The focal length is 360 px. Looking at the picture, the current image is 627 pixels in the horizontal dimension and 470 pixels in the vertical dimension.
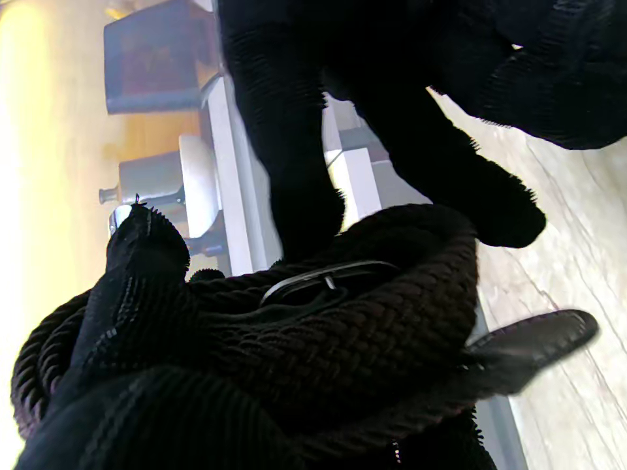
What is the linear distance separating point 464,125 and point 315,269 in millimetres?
342

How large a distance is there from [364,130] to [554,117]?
40.2 cm

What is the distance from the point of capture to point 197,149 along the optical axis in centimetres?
47.7

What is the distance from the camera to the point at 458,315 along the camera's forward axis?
0.083 meters

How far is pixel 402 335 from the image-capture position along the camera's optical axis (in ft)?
0.254

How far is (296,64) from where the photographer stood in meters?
0.099

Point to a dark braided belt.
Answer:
[360,340]

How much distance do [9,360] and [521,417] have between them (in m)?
0.594

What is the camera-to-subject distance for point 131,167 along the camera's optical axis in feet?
1.537

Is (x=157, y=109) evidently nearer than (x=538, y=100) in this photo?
No

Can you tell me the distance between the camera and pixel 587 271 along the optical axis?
0.804ft

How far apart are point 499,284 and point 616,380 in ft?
0.495

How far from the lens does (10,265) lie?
429mm

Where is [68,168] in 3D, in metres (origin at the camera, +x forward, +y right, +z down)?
(0.468, -0.344, -0.095)

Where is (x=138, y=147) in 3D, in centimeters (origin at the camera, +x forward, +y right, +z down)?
(47.7, -24.5, -12.2)

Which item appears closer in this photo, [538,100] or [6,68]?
[538,100]

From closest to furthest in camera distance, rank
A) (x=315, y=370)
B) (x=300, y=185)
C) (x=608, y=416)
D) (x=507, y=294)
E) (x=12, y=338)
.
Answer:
(x=315, y=370), (x=300, y=185), (x=608, y=416), (x=507, y=294), (x=12, y=338)

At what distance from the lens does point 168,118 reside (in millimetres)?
488
